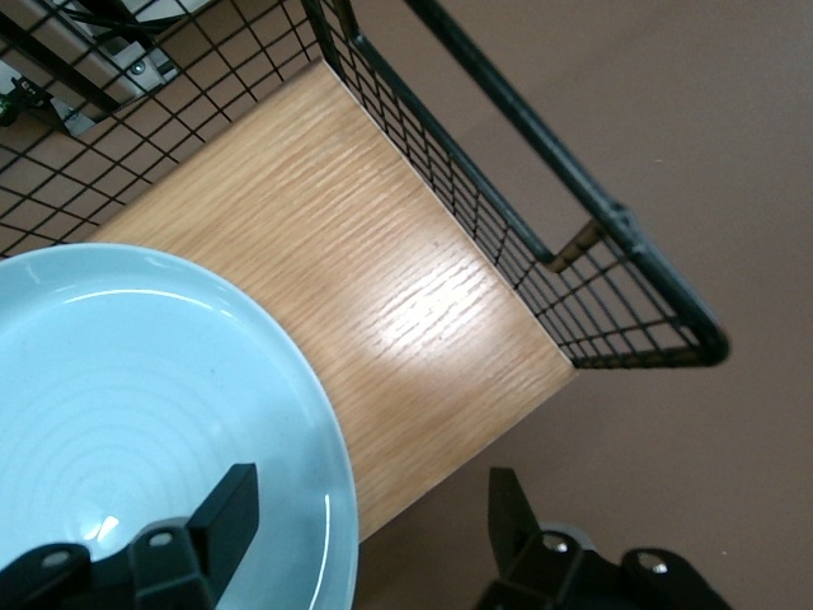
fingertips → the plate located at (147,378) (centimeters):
9
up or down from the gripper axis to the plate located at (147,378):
up
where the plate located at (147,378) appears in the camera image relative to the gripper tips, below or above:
above
